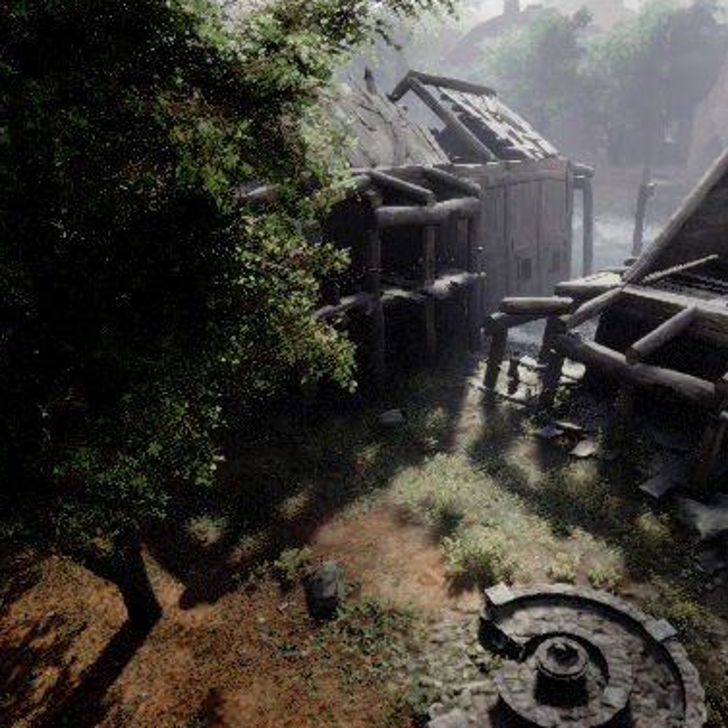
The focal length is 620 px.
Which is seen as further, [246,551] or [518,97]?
[518,97]

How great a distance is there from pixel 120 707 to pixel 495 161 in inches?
860

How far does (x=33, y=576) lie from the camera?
12.3 m

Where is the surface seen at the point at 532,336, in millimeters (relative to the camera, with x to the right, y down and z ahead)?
(7447, -1140, 26771)

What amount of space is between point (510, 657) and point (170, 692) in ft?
17.6

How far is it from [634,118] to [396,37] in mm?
29028

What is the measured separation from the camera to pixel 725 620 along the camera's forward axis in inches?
381

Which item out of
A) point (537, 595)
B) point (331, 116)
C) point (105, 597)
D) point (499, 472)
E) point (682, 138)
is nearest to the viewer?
point (537, 595)

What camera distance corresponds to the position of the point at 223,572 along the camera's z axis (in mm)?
11921

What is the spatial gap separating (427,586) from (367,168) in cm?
1368

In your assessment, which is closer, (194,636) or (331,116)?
(194,636)

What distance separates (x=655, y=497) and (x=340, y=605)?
718 cm

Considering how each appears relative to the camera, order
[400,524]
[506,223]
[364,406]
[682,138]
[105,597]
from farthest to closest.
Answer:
[682,138], [506,223], [364,406], [400,524], [105,597]

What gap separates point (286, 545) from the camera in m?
12.3

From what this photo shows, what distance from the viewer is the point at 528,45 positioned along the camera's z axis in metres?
52.4

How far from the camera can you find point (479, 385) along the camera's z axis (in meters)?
18.3

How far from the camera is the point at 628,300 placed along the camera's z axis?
621 inches

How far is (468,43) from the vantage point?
75.8 metres

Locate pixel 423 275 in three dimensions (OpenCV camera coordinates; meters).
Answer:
(1.90, -2.59, 19.05)

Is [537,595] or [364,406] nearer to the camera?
[537,595]

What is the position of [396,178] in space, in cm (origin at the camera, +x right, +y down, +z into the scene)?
(111, -540, 1936)

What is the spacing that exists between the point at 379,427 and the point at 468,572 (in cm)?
606

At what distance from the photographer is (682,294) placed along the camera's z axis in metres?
15.7
